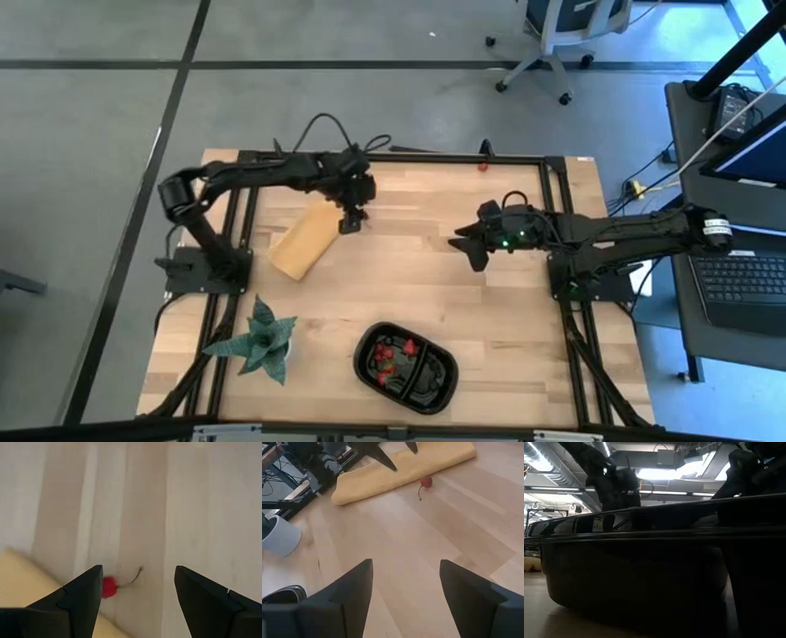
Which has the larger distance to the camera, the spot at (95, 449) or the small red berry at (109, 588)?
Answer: spot at (95, 449)
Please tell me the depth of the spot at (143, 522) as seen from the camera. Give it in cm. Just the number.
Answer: 20.8
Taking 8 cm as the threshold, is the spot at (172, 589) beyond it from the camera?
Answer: Yes.
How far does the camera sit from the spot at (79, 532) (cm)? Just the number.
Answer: 20.4
